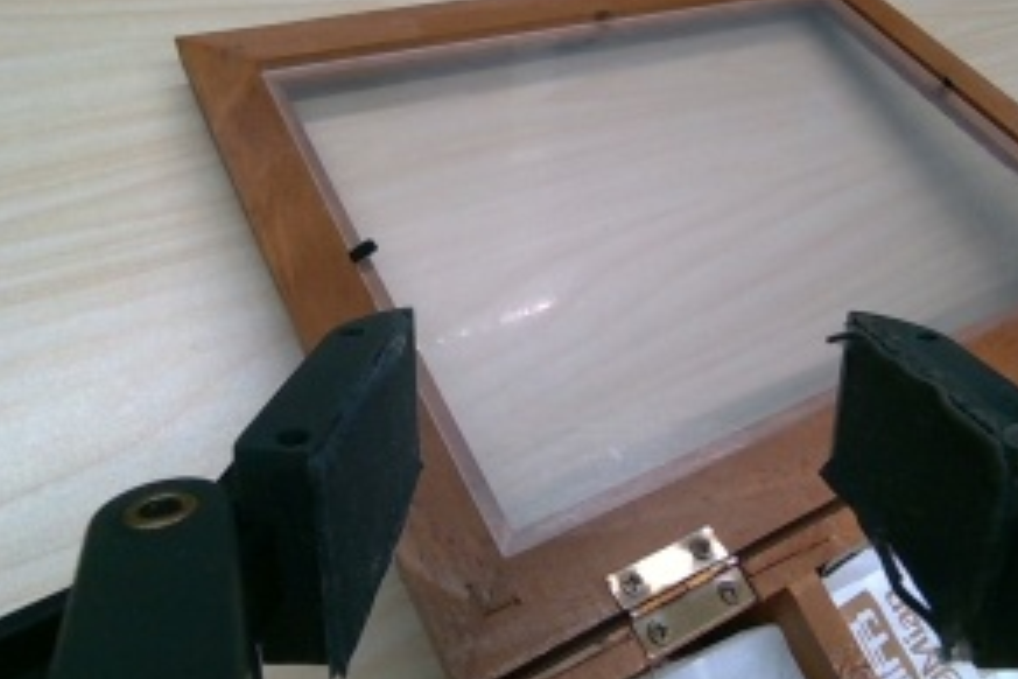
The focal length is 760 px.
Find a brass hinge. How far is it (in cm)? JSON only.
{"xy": [683, 589], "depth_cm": 13.6}
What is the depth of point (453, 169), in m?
0.23
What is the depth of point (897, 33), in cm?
28.7
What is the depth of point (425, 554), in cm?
13.3
